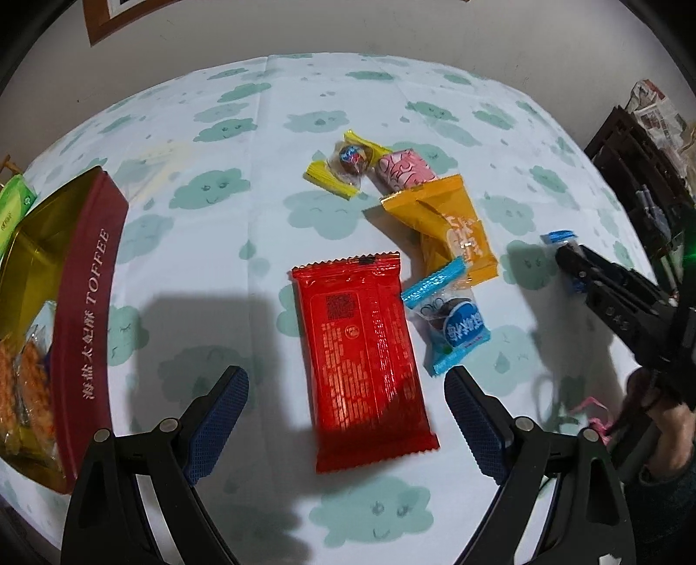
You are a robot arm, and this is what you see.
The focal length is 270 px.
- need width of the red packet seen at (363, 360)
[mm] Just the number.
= 53
